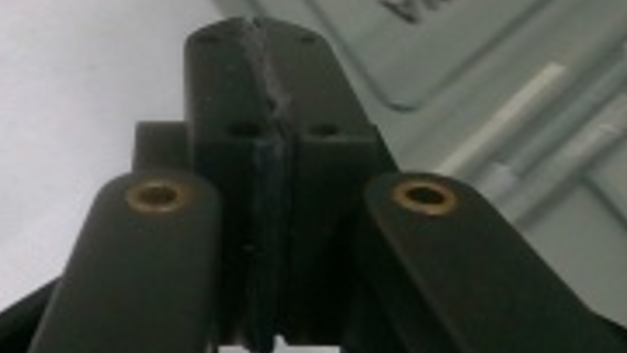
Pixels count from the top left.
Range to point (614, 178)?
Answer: around 16.8 centimetres
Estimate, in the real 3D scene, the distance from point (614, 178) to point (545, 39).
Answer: around 3.3 centimetres
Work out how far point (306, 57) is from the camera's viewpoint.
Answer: around 11.0 centimetres
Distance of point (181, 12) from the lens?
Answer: around 15.4 centimetres
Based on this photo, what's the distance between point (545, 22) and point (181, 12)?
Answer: around 8.1 centimetres
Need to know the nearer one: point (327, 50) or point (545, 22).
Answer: point (327, 50)
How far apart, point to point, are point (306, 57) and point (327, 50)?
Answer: around 0.4 centimetres
